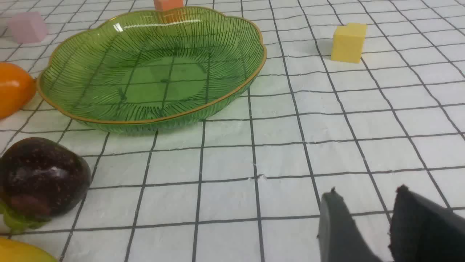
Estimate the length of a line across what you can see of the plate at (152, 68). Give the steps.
True span ≈ 23.6 cm
Opposite edges: (38, 86), (266, 55)
Apparent span = sqrt((266 - 38)^2 + (86 - 55)^2) = 230 px
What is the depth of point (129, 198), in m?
0.271
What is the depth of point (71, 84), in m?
0.382
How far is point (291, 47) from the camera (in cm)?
44.3
